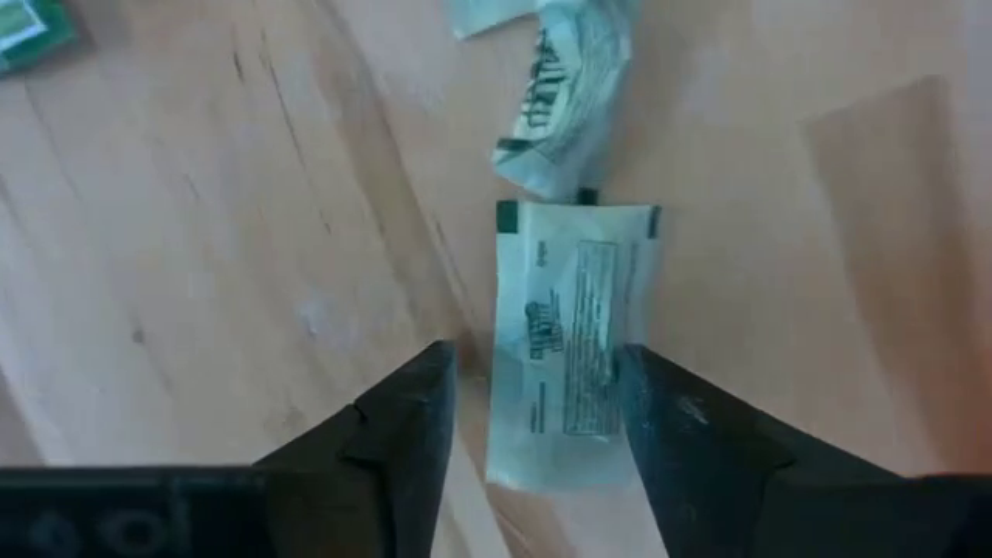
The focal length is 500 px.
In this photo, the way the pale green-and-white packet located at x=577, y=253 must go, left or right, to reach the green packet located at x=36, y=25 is left.
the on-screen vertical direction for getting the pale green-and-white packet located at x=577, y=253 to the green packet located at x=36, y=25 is up
